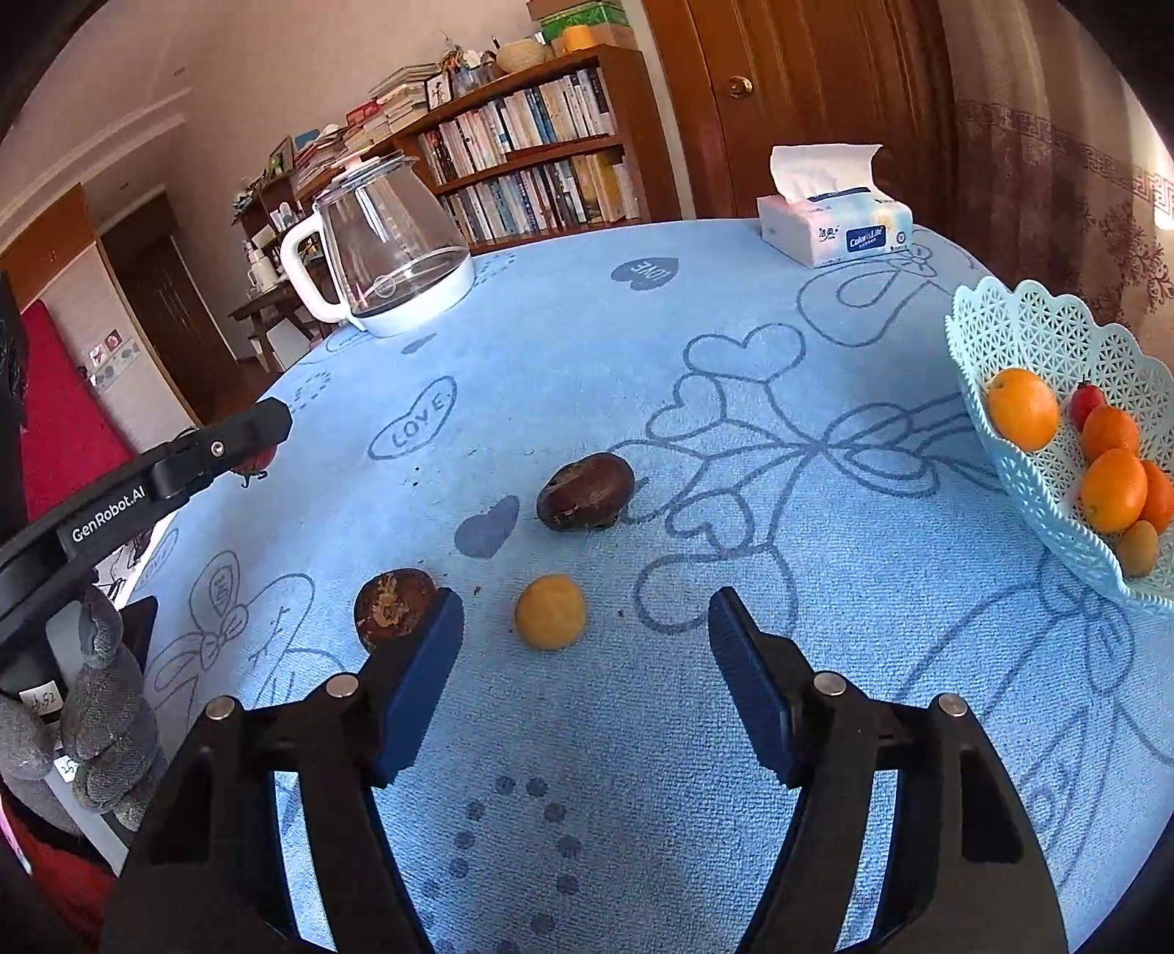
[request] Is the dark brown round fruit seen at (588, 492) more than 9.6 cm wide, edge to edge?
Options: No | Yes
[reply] No
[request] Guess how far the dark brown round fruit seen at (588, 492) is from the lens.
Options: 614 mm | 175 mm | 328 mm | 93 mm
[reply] 175 mm
